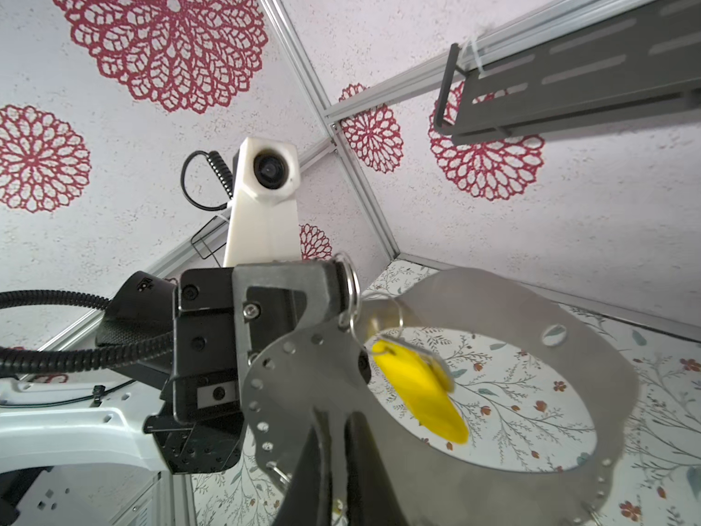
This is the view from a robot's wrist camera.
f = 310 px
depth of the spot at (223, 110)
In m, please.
Its depth is about 0.674 m.

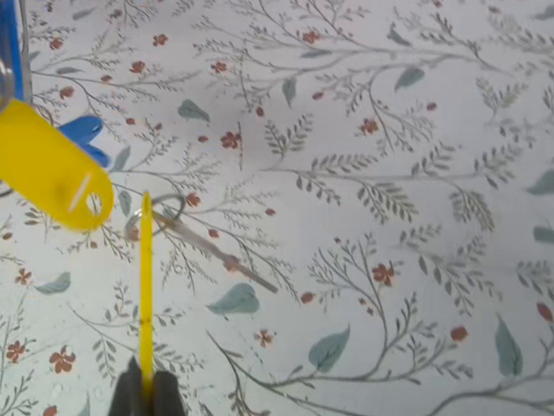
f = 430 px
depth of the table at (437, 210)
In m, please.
Its depth is about 0.344 m.

